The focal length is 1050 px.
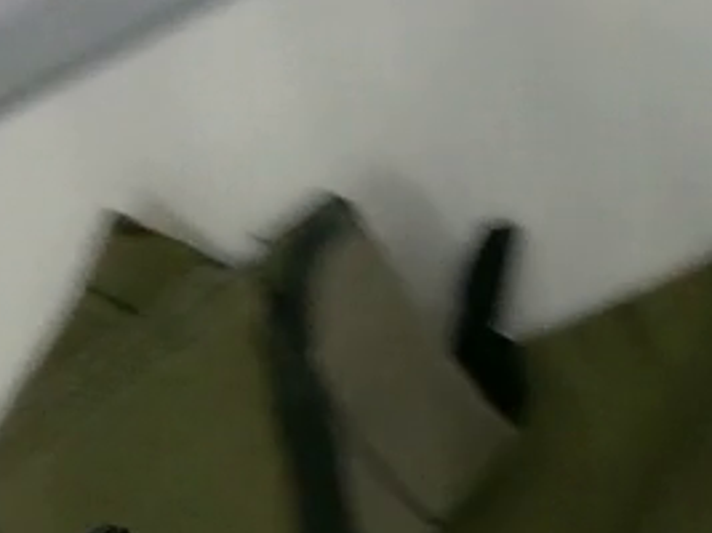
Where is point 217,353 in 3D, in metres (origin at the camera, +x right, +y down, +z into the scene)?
(-0.027, 0.018, 0.210)

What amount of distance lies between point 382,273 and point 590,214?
0.042 meters

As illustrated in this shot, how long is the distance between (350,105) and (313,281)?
4.8 cm

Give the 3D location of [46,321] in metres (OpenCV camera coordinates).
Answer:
(-0.077, 0.014, 0.269)

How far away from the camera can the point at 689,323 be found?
0.191 m

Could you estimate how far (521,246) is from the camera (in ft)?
0.688

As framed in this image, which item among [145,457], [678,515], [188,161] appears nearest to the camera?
[678,515]

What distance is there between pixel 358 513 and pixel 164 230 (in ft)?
0.298

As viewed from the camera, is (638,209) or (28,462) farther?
(28,462)

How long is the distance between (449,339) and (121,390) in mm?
69

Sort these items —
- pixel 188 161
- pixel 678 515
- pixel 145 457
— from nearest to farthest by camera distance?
pixel 678 515, pixel 145 457, pixel 188 161

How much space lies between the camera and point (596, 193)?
8.03 inches

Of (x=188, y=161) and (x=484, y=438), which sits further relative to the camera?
(x=188, y=161)

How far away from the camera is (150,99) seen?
0.260m

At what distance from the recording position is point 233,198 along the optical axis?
24.5 cm

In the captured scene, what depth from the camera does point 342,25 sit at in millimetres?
237

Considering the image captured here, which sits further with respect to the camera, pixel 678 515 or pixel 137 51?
pixel 137 51

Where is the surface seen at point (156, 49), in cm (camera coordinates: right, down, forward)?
(-4.7, -5.0, 26.1)

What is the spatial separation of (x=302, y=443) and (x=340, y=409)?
10 millimetres

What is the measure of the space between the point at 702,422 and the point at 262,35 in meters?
0.131

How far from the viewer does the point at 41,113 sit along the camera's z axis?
0.277 m

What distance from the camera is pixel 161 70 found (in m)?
0.260

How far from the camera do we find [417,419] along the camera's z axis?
199 mm
